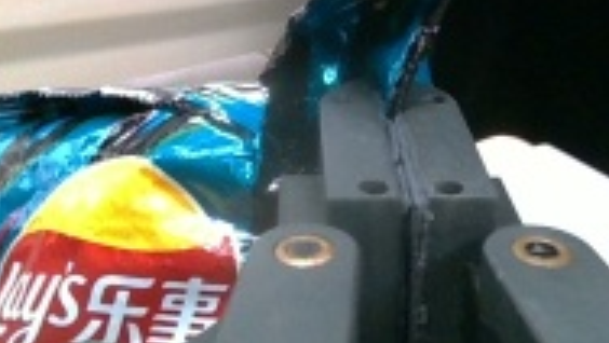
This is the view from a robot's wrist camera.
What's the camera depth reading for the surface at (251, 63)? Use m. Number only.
2.02
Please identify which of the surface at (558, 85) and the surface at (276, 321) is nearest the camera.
surface at (276, 321)
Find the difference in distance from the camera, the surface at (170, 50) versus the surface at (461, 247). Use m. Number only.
1.71
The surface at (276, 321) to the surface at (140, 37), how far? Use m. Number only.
1.73
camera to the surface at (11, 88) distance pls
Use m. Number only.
1.55
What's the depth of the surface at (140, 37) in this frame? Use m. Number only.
1.71
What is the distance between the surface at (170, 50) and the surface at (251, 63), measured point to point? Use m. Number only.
0.29
